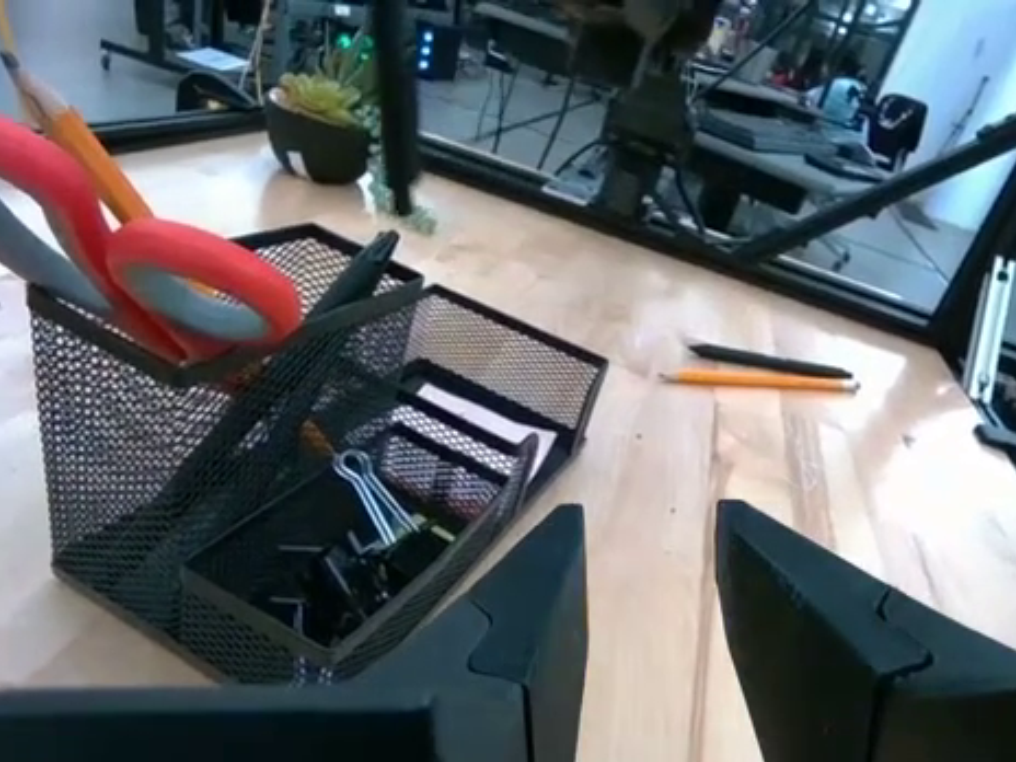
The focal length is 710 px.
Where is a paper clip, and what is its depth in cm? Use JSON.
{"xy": [351, 463], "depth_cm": 24.8}
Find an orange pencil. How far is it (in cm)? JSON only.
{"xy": [688, 375], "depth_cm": 47.5}
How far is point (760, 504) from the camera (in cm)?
36.8
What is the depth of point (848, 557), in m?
0.349
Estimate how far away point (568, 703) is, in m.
0.079
